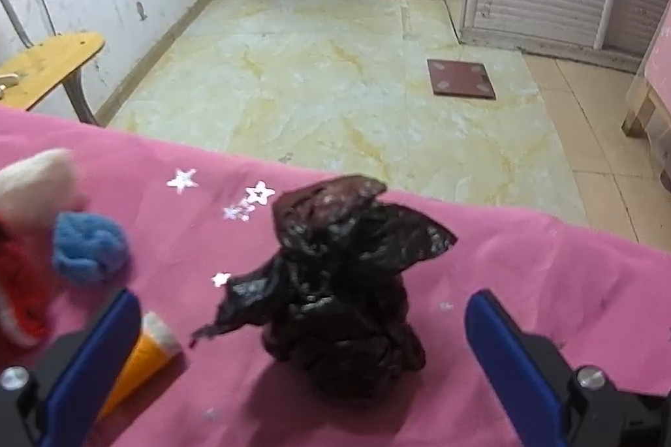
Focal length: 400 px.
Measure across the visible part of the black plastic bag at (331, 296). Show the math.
Physical span: about 6.2 cm
Edges: (301, 367), (381, 182)
Span in pixels = sqrt((381 - 301)^2 + (367 - 182)^2) = 202 px
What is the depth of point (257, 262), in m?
0.159
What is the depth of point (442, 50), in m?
1.701
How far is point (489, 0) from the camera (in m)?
1.550
